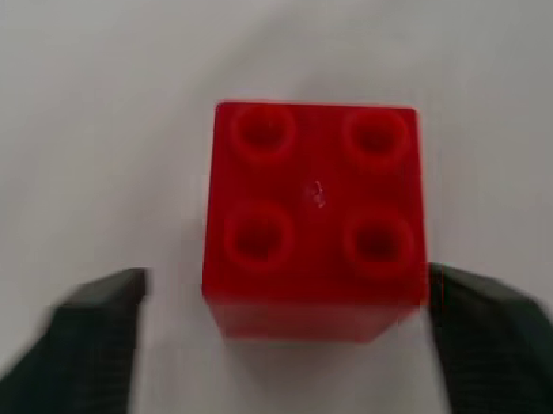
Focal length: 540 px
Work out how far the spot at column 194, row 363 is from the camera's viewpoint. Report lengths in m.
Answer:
0.106 m
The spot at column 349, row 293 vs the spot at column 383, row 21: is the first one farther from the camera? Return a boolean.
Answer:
false
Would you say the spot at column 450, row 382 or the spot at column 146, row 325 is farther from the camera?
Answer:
the spot at column 146, row 325
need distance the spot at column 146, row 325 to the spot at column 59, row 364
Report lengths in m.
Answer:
0.044 m
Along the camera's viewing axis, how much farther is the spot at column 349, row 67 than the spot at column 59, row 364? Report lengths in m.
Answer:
0.069 m
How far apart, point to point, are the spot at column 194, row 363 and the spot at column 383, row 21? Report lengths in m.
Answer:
0.096 m
